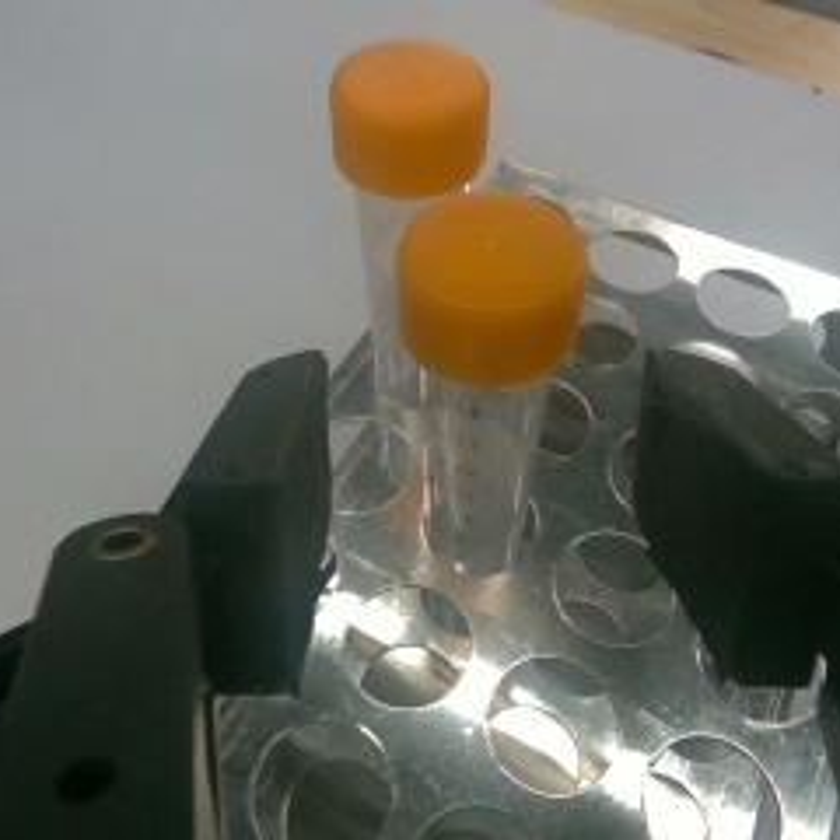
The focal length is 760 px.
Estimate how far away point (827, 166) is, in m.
0.293
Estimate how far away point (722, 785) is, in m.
0.104
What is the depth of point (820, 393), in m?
0.141
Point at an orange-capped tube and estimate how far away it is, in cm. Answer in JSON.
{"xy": [495, 267], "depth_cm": 7.8}
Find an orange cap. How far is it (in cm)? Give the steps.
Pixel: (411, 96)
Edge pixels: (334, 119), (488, 119)
Apparent size = 488 - 334 = 154 px
Physical size ≈ 2.0 cm
Distance = focal length × physical size / apparent size = 760 × 2.0 / 154 = 9.9 cm
